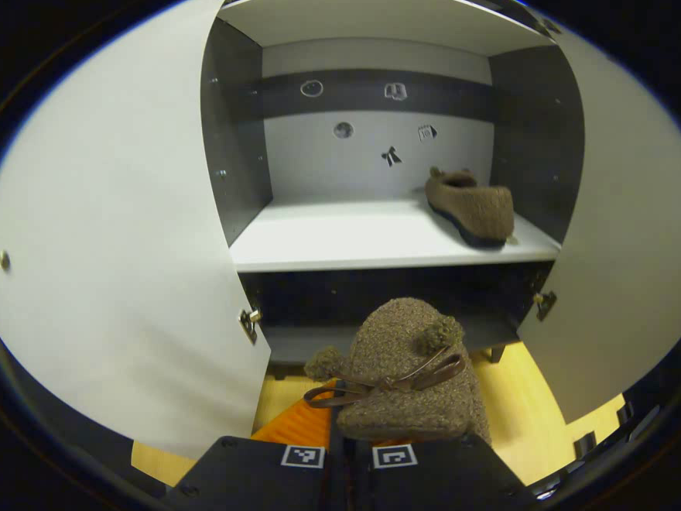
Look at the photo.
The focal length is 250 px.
Depth ordering question: point (302, 149) in front of point (223, 213) relative to the camera? -> No
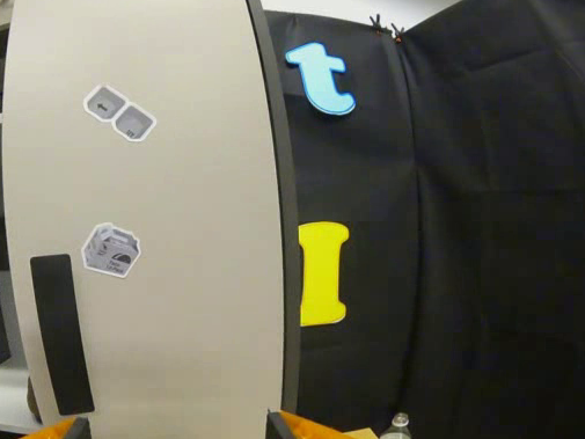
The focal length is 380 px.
Depth ordering question: the shoe cabinet @ (143, 238) in front of point (381, 41) relative to the camera? -> Yes
